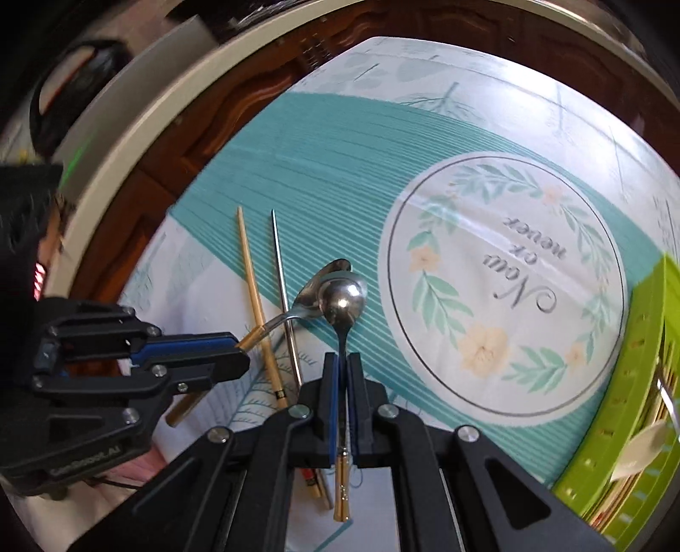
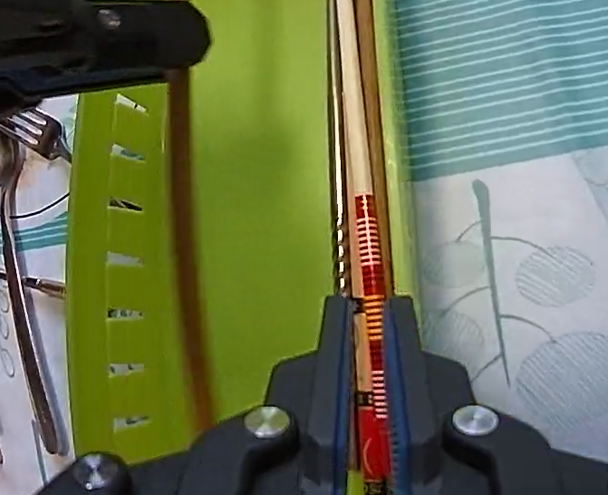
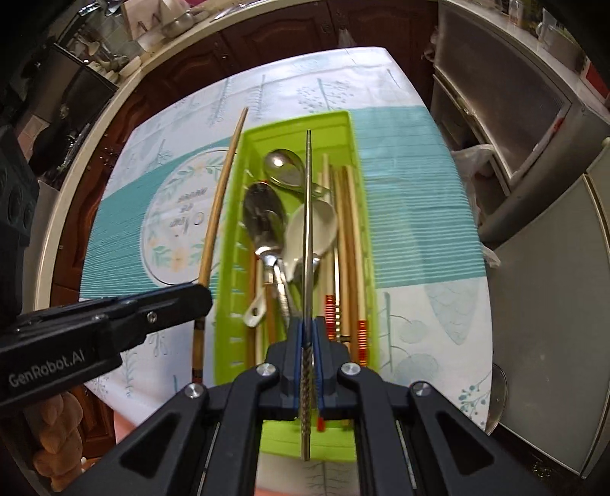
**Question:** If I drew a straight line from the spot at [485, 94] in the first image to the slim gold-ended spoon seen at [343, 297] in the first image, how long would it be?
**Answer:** ~28.0 cm

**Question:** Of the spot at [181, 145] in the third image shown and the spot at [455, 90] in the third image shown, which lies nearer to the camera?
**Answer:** the spot at [181, 145] in the third image shown

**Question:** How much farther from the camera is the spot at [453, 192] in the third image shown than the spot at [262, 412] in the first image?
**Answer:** 3.5 cm

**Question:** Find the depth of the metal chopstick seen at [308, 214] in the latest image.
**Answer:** ~13.9 cm

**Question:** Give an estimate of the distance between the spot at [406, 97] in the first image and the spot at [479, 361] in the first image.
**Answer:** ~26.1 cm

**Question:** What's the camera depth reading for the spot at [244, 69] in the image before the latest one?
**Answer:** ~21.4 cm

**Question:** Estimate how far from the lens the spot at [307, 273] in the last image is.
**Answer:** ~13.0 cm

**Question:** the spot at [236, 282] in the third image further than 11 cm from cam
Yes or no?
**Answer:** yes

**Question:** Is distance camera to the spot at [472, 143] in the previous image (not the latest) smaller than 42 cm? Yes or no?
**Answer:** yes

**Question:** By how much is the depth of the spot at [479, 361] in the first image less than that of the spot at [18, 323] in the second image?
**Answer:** 12.2 cm

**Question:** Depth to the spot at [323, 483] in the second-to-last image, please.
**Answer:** ~7.5 cm

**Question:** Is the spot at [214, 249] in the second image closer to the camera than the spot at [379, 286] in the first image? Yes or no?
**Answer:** no

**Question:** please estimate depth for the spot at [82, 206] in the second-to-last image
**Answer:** ~18.6 cm

